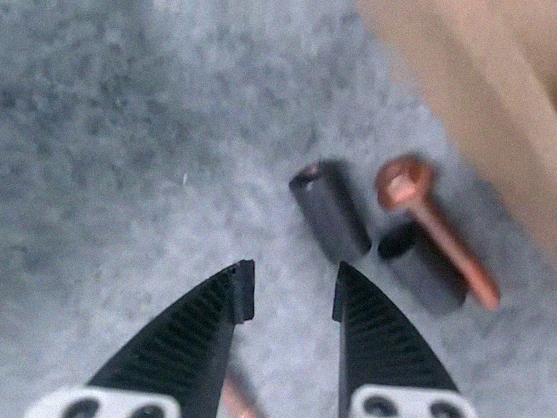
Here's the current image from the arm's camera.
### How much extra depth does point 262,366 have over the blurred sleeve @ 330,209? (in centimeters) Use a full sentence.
The difference in camera distance, point 262,366 minus the blurred sleeve @ 330,209, is 5.0 centimetres.

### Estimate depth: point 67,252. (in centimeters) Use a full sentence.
Measured from the camera, point 67,252 is 15.6 centimetres away.

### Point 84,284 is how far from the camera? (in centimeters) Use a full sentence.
The depth of point 84,284 is 16.3 centimetres.

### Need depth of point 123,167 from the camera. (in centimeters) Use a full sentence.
In camera coordinates, point 123,167 has a depth of 14.2 centimetres.

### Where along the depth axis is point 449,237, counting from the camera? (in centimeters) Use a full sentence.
In camera coordinates, point 449,237 has a depth of 14.3 centimetres.

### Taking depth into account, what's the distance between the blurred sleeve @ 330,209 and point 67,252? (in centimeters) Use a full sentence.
distance from the blurred sleeve @ 330,209 to point 67,252 is roughly 10.6 centimetres

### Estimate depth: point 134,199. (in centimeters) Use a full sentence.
Seen from the camera, point 134,199 lies at a depth of 14.7 centimetres.

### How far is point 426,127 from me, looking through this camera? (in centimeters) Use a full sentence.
The camera depth at point 426,127 is 13.7 centimetres.

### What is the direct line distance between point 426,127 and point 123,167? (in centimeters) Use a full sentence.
The distance of point 426,127 from point 123,167 is about 10.8 centimetres.

